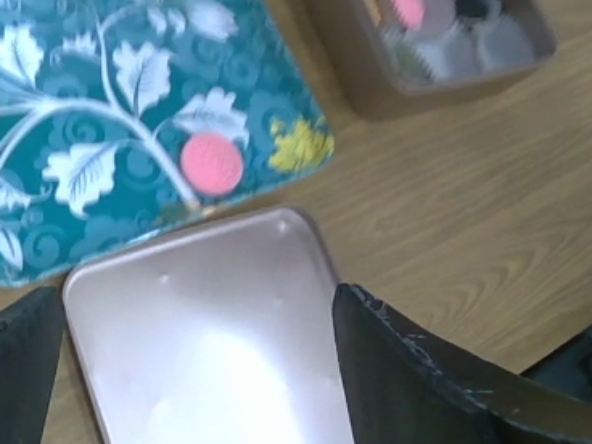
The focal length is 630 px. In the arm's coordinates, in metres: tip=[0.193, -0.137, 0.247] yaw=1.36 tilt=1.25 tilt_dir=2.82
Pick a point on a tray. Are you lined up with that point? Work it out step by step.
Tray: at (150, 78)
Going straight down, the gripper lands at: (68, 388)
Offset right in the image ≈ 0.040 m
Offset up in the image ≈ 0.208 m
Image right, in the arm's axes = (cos(yaw), sin(yaw)) = (cos(1.36), sin(1.36)) = (0.209, 0.978)
Image up, in the arm's axes = (-sin(yaw), cos(yaw)) = (-0.978, 0.209)
Move = offset right · image right + offset up · image up = 0.040 · (0.209, 0.978) + 0.208 · (-0.978, 0.209) = (-0.195, 0.083) m
Target = tip + move = (0.193, -0.137) + (-0.195, 0.083) = (-0.002, -0.054) m
Length of the move = √((-0.195)² + 0.083²) = 0.212 m
Lined up (within 0.02 m)? 0.212 ≥ 0.02, so no
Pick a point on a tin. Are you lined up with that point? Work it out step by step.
Tin: at (325, 13)
Going straight down, the gripper lands at: (68, 388)
Offset right in the image ≈ 0.175 m
Offset up in the image ≈ 0.287 m
Image right, in the arm's axes = (cos(yaw), sin(yaw)) = (cos(1.36), sin(1.36)) = (0.209, 0.978)
Image up, in the arm's axes = (-sin(yaw), cos(yaw)) = (-0.978, 0.209)
Move = offset right · image right + offset up · image up = 0.175 · (0.209, 0.978) + 0.287 · (-0.978, 0.209) = (-0.244, 0.231) m
Target = tip + move = (0.193, -0.137) + (-0.244, 0.231) = (-0.051, 0.094) m
Length of the move = √((-0.244)² + 0.231²) = 0.336 m
Lined up (within 0.02 m)? 0.336 ≥ 0.02, so no
